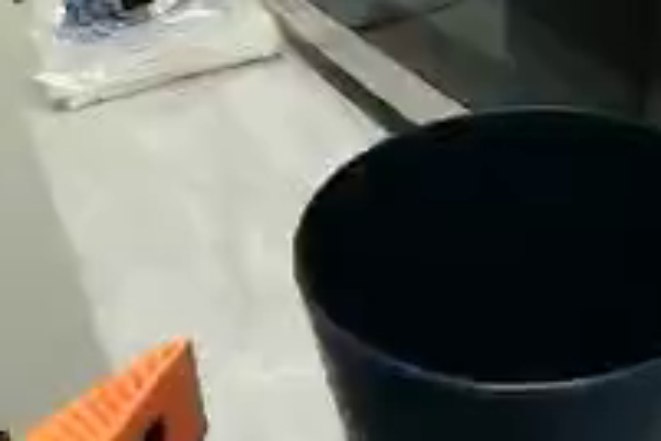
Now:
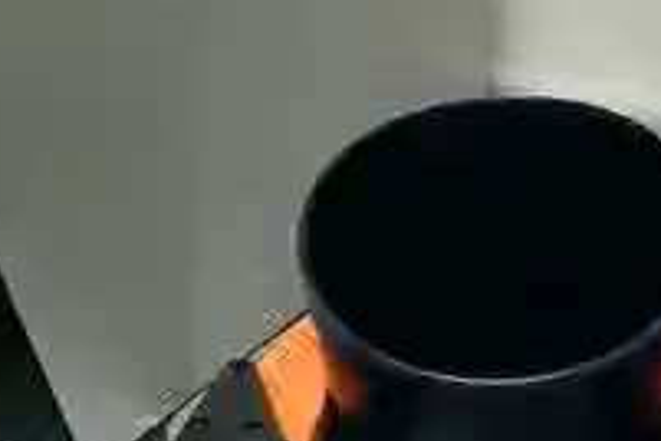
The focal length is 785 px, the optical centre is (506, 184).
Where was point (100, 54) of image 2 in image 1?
out of view
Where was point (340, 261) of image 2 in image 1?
moved
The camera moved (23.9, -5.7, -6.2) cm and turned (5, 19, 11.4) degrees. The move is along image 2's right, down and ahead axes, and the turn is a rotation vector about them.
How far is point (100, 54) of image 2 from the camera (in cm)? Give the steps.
Same point in image 1: out of view, so can't triangulate
Estimated depth ≈ 32.5 cm
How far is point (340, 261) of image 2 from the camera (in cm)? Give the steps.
Same point in image 1: it moved, so can't triangulate
Estimated depth ≈ 14.1 cm
